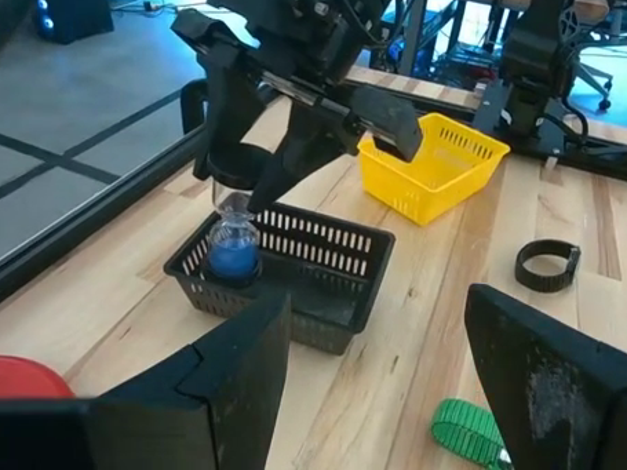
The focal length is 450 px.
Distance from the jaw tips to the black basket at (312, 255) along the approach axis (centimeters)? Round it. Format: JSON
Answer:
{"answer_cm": 28}
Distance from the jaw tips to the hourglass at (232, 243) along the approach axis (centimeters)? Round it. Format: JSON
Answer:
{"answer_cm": 21}
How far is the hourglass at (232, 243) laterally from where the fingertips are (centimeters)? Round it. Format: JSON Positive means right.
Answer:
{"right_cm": -9}
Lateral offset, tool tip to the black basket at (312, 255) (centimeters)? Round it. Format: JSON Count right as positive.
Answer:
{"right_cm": -4}
